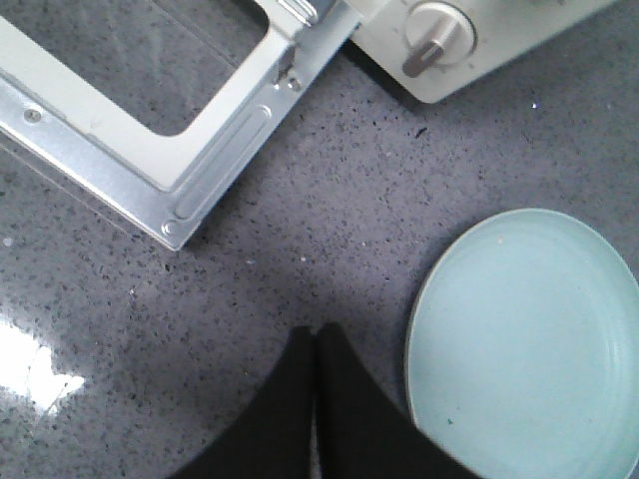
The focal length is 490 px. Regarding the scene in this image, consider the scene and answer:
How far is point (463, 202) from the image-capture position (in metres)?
0.334

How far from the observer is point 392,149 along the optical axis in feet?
1.048

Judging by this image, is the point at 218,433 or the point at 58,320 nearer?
the point at 58,320

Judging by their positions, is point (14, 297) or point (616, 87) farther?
point (616, 87)

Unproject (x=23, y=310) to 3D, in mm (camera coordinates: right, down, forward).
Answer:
(-141, 38, 232)

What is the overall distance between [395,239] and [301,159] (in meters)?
0.079

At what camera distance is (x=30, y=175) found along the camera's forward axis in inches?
9.47

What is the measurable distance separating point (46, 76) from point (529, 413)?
1.117 ft

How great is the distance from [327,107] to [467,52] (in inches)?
3.69

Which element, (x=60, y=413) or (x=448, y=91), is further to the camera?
(x=448, y=91)

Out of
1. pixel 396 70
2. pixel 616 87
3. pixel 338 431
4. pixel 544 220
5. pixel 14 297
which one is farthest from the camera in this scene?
pixel 616 87

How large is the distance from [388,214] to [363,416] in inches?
9.53

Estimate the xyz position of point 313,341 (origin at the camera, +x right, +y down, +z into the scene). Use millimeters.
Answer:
(-2, 24, 106)

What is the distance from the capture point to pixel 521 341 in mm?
334

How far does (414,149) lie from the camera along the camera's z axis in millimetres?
326

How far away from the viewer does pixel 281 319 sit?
0.277 m

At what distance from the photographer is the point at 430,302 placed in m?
0.308

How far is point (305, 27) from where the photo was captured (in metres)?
0.262

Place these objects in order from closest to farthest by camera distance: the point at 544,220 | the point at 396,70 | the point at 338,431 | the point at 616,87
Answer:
the point at 338,431
the point at 396,70
the point at 544,220
the point at 616,87

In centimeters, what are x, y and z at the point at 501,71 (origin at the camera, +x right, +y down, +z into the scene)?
(13.2, -11.7, 36.4)

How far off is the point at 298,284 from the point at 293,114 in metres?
0.103

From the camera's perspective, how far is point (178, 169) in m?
0.235

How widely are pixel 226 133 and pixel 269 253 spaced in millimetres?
74
